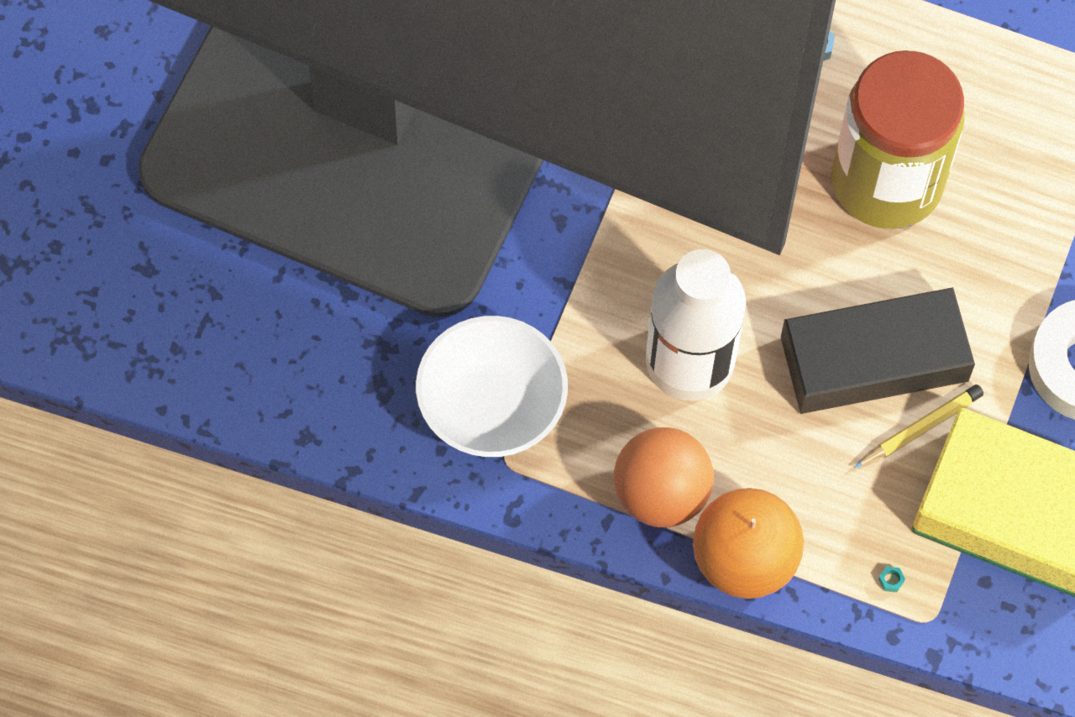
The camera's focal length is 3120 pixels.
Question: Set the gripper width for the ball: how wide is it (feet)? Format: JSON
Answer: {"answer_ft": 0.2}

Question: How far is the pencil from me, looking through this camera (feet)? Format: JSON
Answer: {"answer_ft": 5.9}

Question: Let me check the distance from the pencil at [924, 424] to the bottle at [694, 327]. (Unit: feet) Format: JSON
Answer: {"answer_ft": 0.5}

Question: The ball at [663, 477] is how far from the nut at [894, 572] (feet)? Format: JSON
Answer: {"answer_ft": 0.5}

